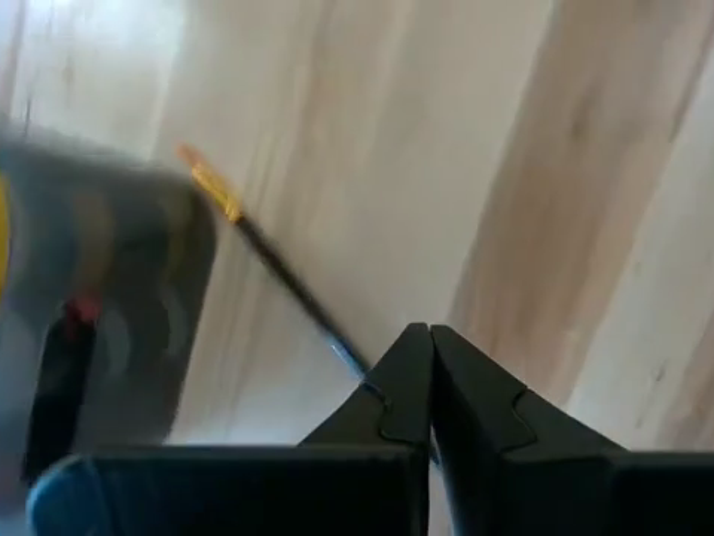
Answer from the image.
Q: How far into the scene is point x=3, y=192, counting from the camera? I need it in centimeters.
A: around 13.3 centimeters
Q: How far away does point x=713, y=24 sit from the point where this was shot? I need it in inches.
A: around 5.0 inches
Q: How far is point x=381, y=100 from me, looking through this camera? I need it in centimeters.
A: around 16.5 centimeters
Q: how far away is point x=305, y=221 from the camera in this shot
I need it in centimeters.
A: around 17.9 centimeters
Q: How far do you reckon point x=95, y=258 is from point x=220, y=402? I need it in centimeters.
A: around 8.2 centimeters
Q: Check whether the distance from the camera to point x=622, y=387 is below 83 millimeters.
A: no
